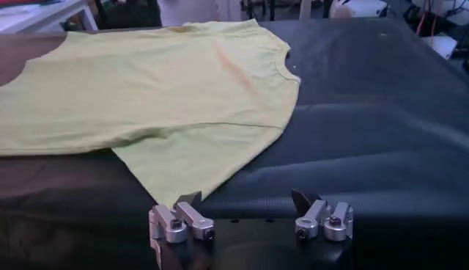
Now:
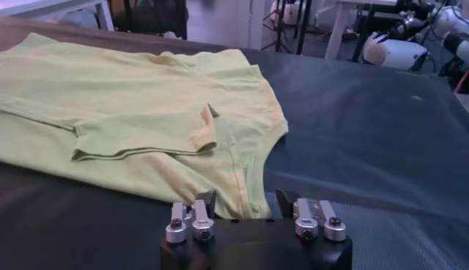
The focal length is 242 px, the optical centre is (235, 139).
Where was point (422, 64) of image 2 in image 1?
[385, 17]
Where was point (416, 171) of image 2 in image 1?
[389, 81]
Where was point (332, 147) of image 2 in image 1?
[329, 77]
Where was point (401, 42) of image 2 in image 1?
[363, 0]
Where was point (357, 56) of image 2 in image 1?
[327, 17]
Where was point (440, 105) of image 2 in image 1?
[400, 37]
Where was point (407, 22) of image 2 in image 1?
out of view
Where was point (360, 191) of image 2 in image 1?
[354, 98]
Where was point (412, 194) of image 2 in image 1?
[389, 94]
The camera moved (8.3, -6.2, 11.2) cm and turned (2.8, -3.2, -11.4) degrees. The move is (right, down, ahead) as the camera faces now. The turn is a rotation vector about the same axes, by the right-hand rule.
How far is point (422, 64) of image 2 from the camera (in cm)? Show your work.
Match in image 1: (385, 17)
Lens distortion: small
With the camera's turn undone = (385, 17) rotated by (-2.8, 3.2, 11.4) degrees = (422, 61)
Parallax in y = 61 - 64 = -3 px, too small to triangulate
Depth ~ 235.9 cm
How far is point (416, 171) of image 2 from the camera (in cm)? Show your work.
Match in image 1: (389, 81)
Lens distortion: small
With the camera's turn undone = (389, 81) rotated by (-2.8, 3.2, 11.4) degrees = (415, 125)
Parallax in y = 125 - 171 = -46 px
Pixels from centre = 125 - 139 = -14 px
Depth = (focal length * move down - pixels from centre * move ahead) / parallax = (242 * (-6.2) - (-14) * 11.2) / (-46) = (-1500.4 - (-156.8)) / (-46) = -1343.6 / (-46) = 29.2 cm
